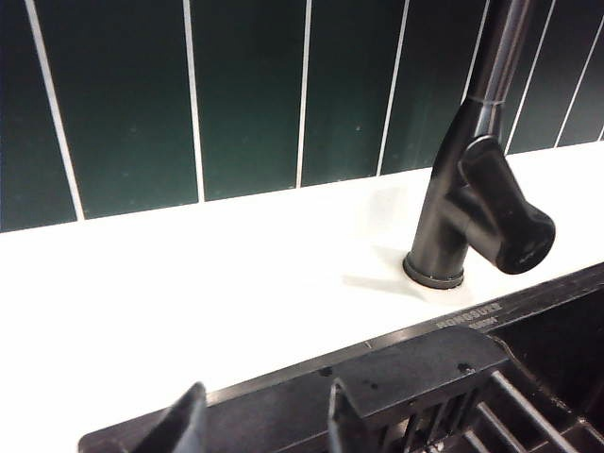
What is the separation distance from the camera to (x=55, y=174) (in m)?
0.257

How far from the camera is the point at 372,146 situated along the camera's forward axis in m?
0.352

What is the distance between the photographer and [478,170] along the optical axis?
21.2 centimetres

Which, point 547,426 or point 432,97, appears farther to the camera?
point 432,97

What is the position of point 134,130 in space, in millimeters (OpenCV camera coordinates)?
(-108, -60, 264)

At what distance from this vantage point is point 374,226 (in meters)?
0.382

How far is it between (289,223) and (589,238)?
0.300 metres

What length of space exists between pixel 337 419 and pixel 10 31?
0.795 feet

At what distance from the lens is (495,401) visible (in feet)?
0.919

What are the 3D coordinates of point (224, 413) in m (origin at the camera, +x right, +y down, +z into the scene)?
(-0.045, 0.097, 0.224)

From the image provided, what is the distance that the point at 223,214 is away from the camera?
1.021ft

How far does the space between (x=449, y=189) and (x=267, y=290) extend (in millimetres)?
150

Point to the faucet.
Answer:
[472,198]

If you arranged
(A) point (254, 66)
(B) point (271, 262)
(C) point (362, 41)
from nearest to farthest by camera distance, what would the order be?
1. (A) point (254, 66)
2. (C) point (362, 41)
3. (B) point (271, 262)

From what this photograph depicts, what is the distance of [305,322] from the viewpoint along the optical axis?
0.294 metres

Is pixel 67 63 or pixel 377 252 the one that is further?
pixel 377 252

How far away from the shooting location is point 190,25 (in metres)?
0.248

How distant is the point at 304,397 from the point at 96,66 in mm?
215
